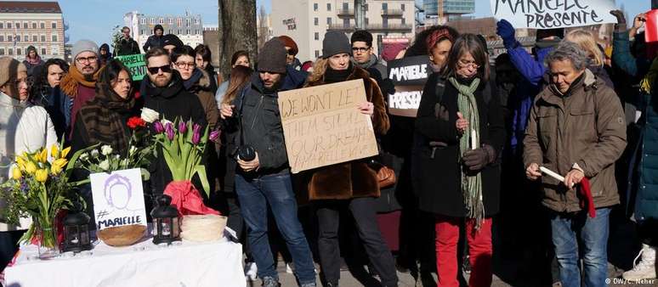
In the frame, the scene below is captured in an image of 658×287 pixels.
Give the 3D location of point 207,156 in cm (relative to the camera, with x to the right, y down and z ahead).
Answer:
(-101, 11, 640)

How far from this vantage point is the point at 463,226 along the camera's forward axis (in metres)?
6.36

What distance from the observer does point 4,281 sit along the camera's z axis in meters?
4.20

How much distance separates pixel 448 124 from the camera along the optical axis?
5.41m

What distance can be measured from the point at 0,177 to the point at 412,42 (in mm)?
3717

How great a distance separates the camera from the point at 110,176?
4520 millimetres

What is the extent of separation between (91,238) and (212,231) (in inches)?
30.7

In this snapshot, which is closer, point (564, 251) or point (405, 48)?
point (564, 251)

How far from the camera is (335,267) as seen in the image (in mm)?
5980

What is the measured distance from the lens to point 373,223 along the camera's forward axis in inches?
227

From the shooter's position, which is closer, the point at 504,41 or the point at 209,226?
the point at 209,226

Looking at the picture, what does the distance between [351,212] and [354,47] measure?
1720 millimetres

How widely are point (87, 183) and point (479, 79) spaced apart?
2810mm

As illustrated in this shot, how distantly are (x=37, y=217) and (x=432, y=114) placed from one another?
9.06ft

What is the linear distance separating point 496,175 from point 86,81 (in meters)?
3.90

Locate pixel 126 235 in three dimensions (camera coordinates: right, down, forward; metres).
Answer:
(-1.18, 0.54, 4.49)

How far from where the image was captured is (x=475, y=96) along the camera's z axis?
17.9 ft

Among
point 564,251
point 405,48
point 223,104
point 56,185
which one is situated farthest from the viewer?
point 405,48

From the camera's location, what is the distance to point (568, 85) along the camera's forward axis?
16.7 feet

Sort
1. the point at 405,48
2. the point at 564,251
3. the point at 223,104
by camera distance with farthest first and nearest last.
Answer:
the point at 405,48
the point at 223,104
the point at 564,251

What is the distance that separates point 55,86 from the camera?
8.28 m

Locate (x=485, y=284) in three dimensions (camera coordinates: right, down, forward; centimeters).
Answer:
(114, 103, 562)

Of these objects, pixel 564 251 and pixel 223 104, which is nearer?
pixel 564 251
